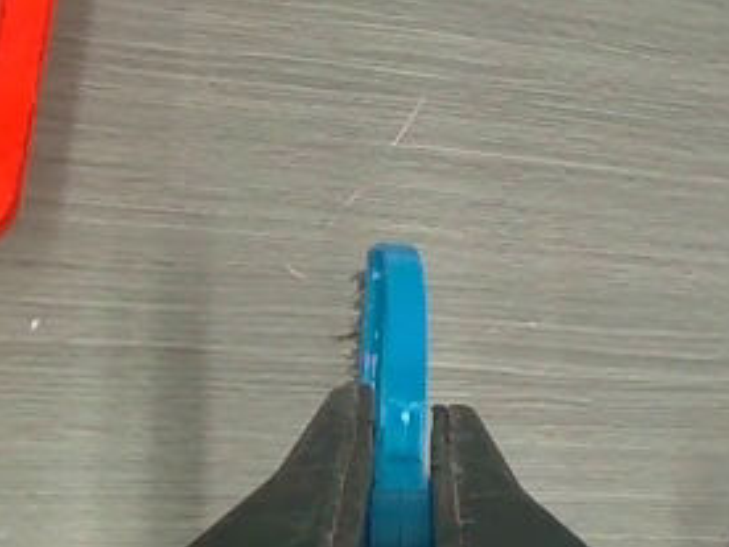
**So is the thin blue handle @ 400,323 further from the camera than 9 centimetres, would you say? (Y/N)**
Y

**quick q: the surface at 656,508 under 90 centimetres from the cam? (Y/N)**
Y

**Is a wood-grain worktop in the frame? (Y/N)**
Y

